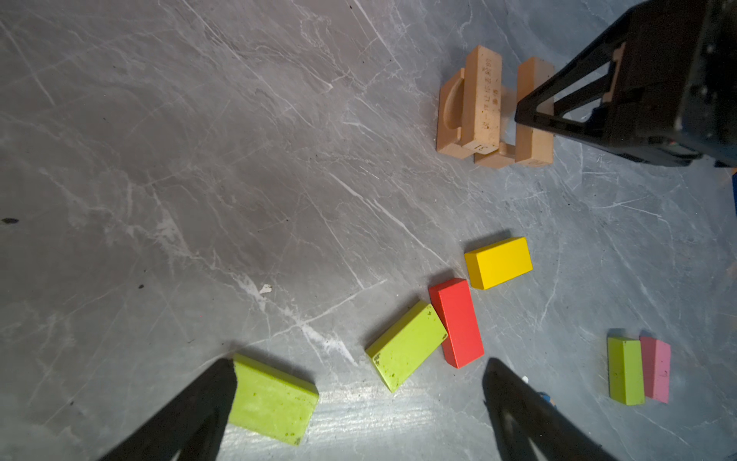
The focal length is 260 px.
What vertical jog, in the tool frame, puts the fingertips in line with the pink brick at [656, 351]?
15.8 cm down
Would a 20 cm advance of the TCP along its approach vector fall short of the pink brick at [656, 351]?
no
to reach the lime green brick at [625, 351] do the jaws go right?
yes
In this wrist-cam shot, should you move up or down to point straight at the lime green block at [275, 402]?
down
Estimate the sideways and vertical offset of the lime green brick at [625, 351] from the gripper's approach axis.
28.4 cm right, 14.5 cm down
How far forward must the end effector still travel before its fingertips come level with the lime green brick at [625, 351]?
12.3 cm
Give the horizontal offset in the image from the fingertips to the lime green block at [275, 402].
5.1 cm left
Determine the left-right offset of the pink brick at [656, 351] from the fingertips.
33.4 cm right
